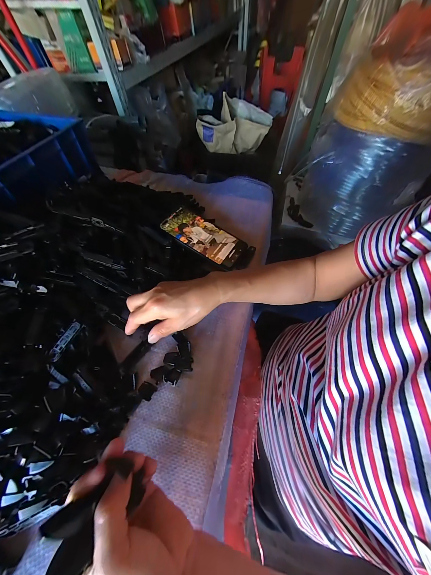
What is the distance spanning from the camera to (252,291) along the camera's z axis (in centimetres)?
28.4

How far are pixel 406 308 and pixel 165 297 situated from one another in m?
0.233

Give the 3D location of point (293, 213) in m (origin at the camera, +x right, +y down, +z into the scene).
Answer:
(0.312, -0.298, 0.802)

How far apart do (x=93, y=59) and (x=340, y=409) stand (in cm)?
113.9

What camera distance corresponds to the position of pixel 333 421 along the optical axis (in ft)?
0.667

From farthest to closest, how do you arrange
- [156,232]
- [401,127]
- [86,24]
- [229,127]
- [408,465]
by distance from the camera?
1. [229,127]
2. [86,24]
3. [401,127]
4. [156,232]
5. [408,465]

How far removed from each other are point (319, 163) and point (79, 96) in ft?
3.572

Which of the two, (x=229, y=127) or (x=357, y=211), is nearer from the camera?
(x=357, y=211)

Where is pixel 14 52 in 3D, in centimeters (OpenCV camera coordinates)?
(-69.0, -80.8, 68.7)

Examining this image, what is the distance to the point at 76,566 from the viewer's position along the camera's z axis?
0.137 metres

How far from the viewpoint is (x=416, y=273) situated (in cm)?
16.8

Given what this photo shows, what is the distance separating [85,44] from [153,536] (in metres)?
1.159

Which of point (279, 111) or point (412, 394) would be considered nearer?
point (412, 394)

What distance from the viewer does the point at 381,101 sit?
470 millimetres

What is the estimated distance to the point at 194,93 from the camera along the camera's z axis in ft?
4.204

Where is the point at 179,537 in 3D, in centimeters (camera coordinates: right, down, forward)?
(-2.9, 20.2, 16.2)

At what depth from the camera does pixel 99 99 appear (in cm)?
119.2

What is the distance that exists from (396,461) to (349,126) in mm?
751

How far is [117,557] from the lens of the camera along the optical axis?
13.1cm

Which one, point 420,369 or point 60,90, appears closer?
point 420,369

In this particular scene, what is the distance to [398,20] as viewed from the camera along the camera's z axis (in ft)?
1.444

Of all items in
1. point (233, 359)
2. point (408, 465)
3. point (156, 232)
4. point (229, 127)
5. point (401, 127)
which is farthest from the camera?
point (229, 127)

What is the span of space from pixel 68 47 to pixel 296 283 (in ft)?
3.548
